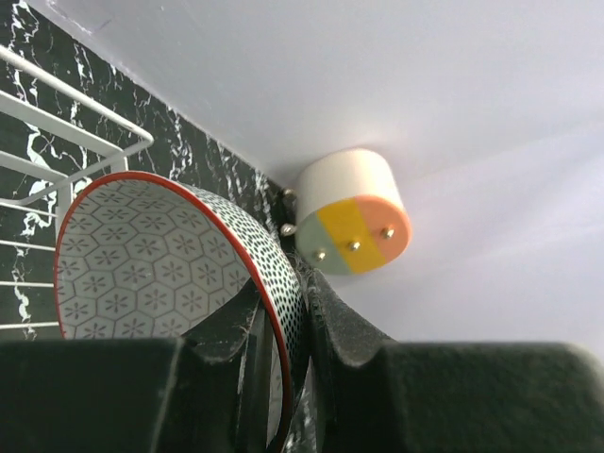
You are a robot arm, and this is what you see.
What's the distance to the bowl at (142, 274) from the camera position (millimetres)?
About 174 mm from the camera.
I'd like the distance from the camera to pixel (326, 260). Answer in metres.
Estimated at 0.820 m.
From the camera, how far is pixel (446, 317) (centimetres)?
Roughly 86.4 cm.
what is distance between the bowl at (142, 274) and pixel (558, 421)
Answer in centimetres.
About 17.2 cm apart.
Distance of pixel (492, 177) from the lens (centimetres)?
90.7 cm or so.
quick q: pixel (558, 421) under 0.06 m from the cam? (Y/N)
Y
